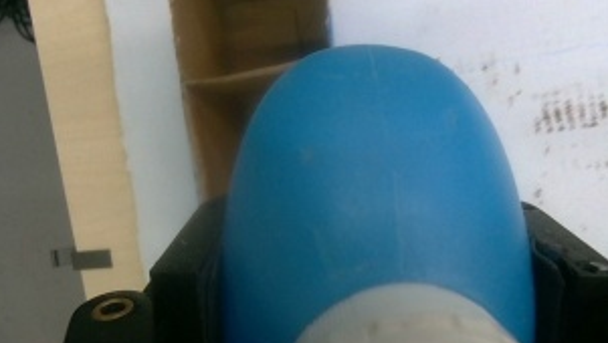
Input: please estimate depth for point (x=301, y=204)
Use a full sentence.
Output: The depth of point (x=301, y=204) is 7.4 cm.
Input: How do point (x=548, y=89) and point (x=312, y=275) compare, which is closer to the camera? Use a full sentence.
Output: Between point (x=548, y=89) and point (x=312, y=275), the one more in the foreground is point (x=312, y=275).
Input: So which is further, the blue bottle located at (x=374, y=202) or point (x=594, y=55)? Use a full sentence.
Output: Between the blue bottle located at (x=374, y=202) and point (x=594, y=55), the one lying at greater depth is point (x=594, y=55).
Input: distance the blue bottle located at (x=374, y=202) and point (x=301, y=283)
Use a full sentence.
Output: Taking depth into account, the blue bottle located at (x=374, y=202) and point (x=301, y=283) are 1.8 cm apart.
